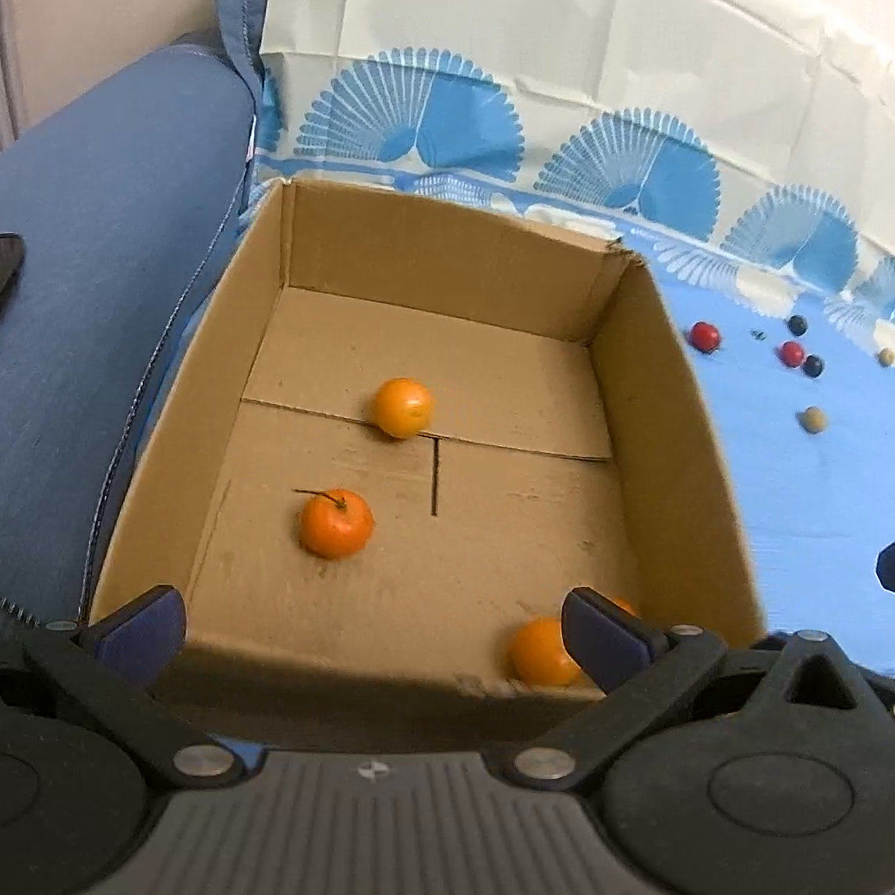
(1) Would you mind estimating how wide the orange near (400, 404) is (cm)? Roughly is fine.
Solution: 4
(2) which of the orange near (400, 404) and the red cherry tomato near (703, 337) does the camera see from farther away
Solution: red cherry tomato
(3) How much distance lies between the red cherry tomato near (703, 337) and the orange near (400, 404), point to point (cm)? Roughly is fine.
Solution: 37
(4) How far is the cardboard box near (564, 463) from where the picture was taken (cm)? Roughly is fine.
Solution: 39
